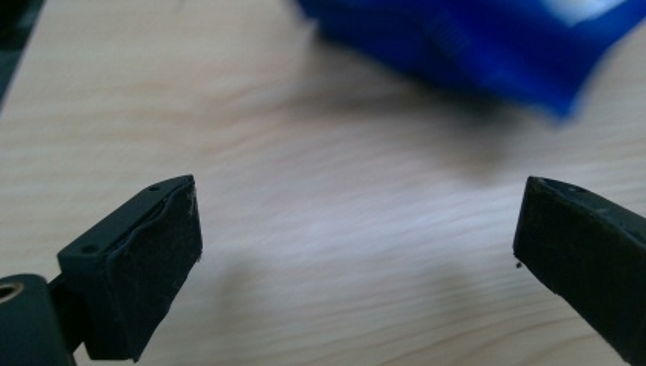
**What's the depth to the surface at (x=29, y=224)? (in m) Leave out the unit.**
0.12

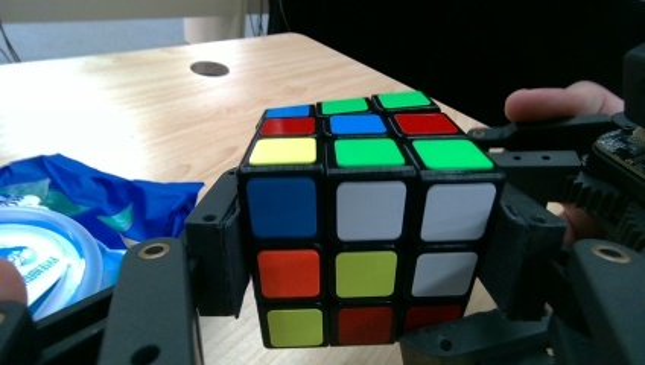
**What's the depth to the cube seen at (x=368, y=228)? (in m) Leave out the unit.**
0.08

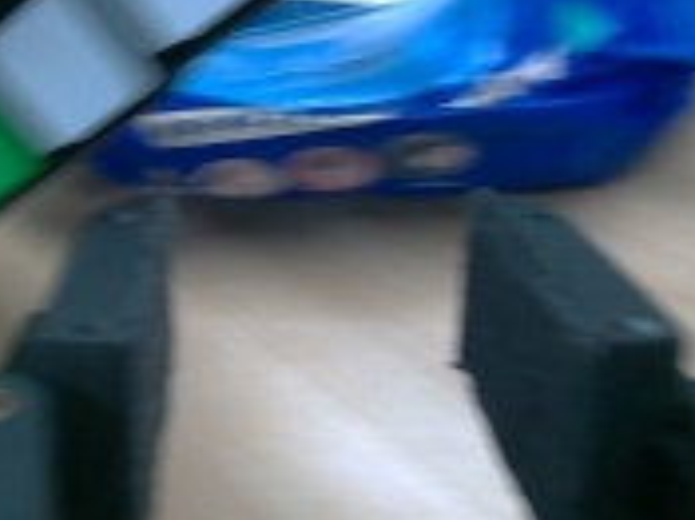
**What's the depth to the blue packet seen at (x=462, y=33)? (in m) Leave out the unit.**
0.22

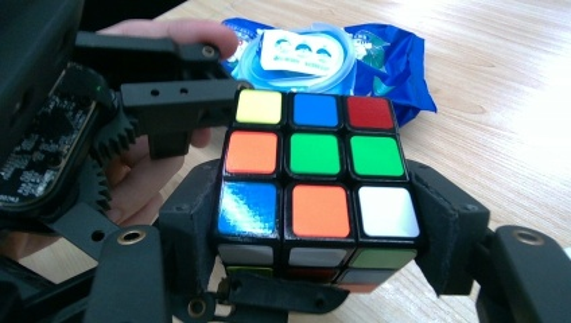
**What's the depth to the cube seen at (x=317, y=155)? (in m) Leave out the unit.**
0.08

